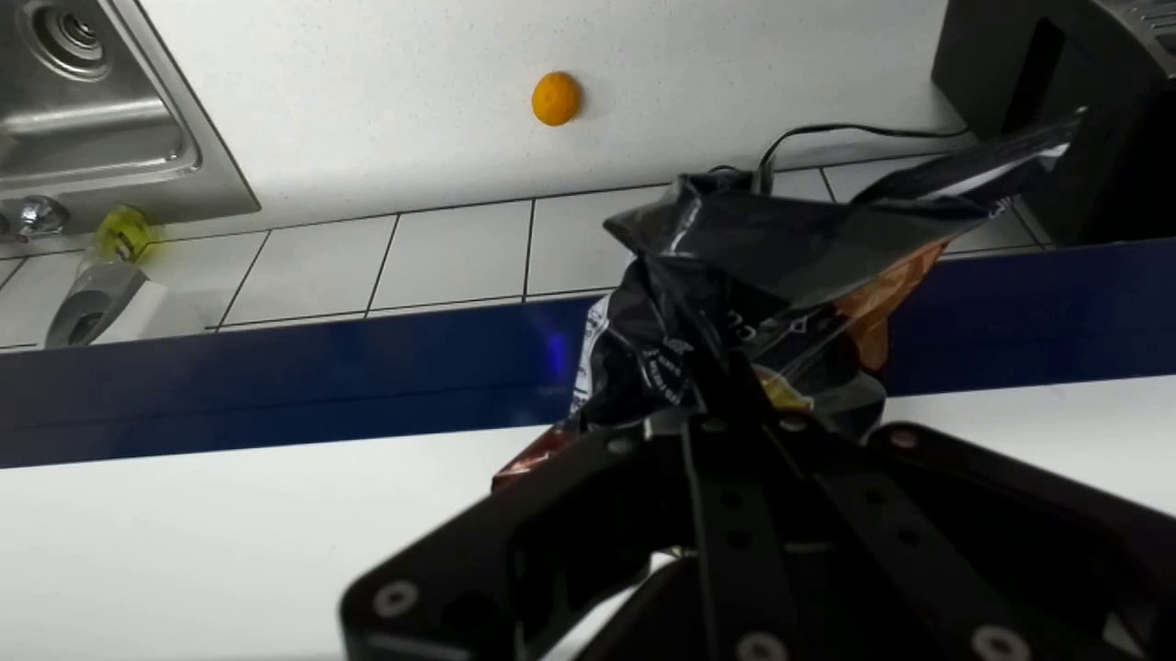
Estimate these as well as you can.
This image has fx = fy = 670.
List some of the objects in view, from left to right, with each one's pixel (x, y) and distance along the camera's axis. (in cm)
- stainless steel sink: [96, 115]; 94.2 cm
- orange fruit: [556, 98]; 83.2 cm
- black toaster: [1005, 66]; 67.4 cm

